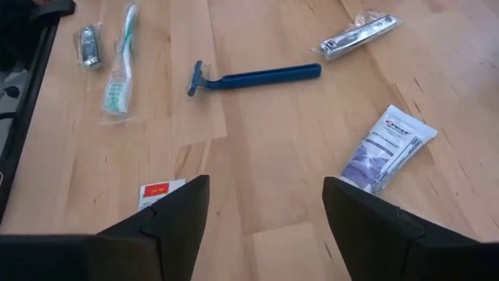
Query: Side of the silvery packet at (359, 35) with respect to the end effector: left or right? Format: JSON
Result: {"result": "right"}
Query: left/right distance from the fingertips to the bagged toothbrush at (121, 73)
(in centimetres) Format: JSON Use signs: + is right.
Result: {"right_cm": -13.7}
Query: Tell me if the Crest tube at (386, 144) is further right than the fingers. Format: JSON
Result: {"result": true}
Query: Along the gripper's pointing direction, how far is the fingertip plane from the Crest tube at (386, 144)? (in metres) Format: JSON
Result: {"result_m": 0.061}
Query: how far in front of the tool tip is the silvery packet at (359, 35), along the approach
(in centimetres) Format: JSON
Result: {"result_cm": 14.3}
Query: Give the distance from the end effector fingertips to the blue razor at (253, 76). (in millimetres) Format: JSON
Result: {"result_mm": 135}
